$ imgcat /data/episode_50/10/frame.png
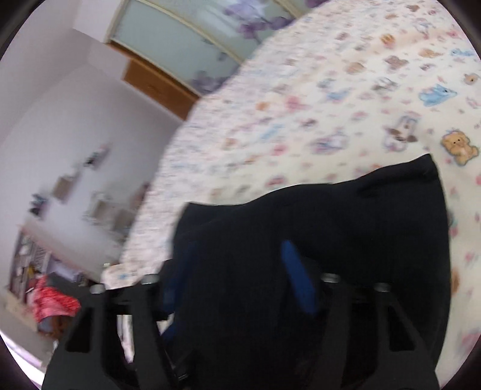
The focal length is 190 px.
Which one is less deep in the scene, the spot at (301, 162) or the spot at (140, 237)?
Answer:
The spot at (301, 162).
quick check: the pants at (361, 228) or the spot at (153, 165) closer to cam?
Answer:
The pants at (361, 228).
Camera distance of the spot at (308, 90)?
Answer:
24.6cm.
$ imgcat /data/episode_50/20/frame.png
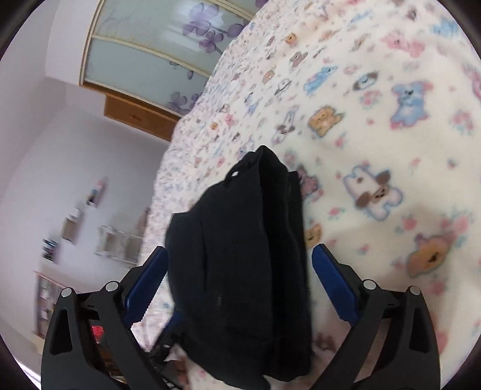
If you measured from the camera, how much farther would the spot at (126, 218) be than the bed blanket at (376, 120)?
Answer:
220.4cm.
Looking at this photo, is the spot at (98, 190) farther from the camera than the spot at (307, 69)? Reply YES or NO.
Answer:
YES.
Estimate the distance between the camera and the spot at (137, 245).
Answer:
206.7cm.
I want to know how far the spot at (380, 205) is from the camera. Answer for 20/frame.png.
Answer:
8.5cm.
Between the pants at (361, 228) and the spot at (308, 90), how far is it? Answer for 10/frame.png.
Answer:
23.9cm.
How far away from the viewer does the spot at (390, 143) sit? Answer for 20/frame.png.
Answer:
8.6cm.
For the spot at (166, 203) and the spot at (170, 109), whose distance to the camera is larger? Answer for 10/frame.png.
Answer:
The spot at (170, 109).
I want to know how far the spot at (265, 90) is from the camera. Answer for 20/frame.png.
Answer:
27.1cm.
